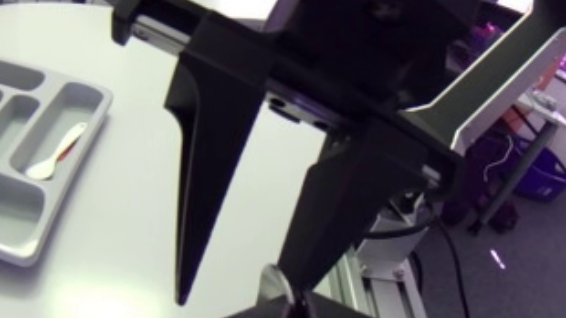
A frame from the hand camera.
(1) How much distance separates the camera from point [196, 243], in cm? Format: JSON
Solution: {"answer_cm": 13.8}
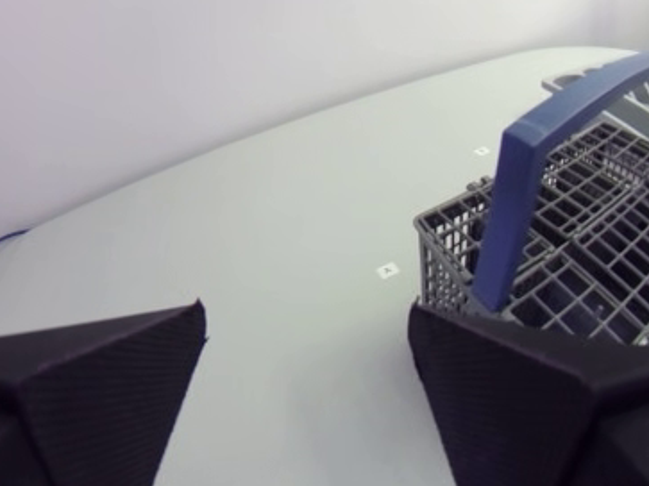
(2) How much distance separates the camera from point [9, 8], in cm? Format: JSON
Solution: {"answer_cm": 35.9}
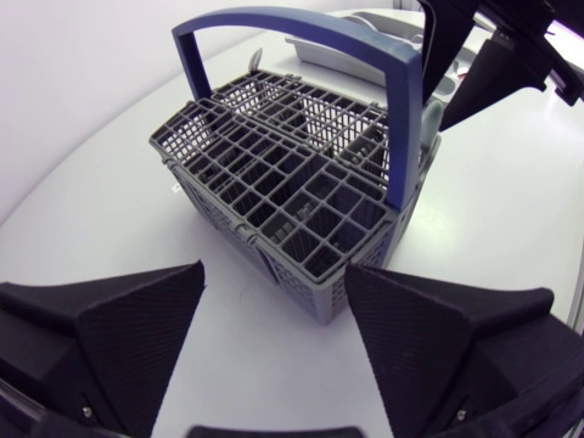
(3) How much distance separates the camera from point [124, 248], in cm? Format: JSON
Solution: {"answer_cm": 31.1}
